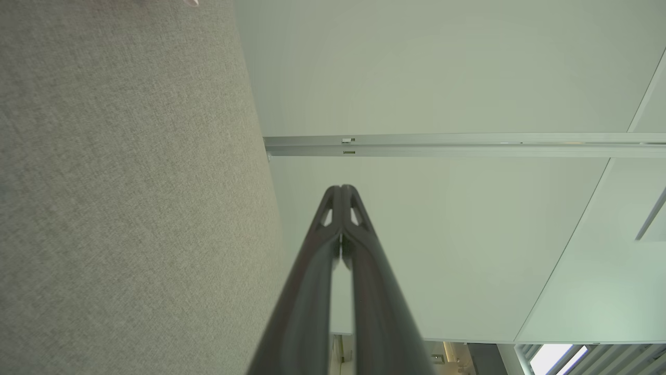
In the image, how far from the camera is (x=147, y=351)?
0.564 feet

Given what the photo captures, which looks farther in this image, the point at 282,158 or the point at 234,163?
the point at 282,158

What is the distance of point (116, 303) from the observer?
150 mm

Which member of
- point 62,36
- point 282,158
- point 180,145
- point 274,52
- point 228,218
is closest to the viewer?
point 62,36

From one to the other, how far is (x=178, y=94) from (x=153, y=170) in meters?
0.067

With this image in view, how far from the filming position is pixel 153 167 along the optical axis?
17.8 cm

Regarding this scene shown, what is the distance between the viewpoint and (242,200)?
12.30 inches

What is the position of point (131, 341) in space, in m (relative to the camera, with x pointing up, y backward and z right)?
(-0.107, -0.160, -0.133)

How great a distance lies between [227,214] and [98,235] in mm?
139

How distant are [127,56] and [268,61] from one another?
514 millimetres

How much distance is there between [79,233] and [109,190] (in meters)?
0.027

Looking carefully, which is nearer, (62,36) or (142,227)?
(62,36)

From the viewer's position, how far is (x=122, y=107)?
153 millimetres

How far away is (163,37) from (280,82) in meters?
0.481

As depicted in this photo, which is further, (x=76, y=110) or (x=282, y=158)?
(x=282, y=158)

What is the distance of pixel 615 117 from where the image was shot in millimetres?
603

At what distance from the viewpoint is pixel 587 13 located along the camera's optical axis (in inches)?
20.13

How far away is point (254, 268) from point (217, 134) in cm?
18.7

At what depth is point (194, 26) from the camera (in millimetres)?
222

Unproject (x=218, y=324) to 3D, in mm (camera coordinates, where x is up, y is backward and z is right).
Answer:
(-149, -256, -117)

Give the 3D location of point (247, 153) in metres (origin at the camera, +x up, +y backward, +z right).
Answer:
(0.034, -0.331, -0.110)

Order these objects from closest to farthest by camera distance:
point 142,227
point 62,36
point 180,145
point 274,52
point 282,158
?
point 62,36 < point 142,227 < point 180,145 < point 274,52 < point 282,158

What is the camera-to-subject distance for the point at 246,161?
0.327m
